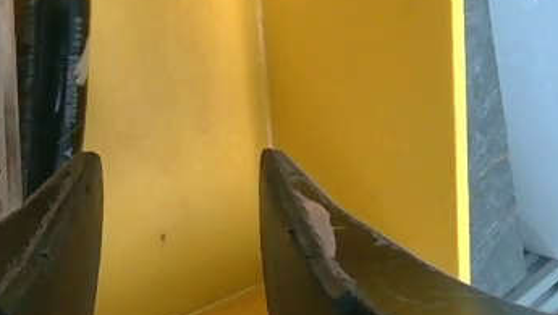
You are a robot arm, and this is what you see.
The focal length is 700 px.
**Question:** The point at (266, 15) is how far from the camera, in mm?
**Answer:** roughly 223 millimeters

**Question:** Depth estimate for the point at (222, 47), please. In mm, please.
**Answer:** roughly 217 millimeters

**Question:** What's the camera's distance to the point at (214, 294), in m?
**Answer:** roughly 0.234 meters

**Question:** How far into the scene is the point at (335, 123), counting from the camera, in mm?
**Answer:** roughly 215 millimeters

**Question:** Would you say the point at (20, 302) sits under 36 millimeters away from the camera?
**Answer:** no

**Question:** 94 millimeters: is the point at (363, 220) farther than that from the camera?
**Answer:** yes

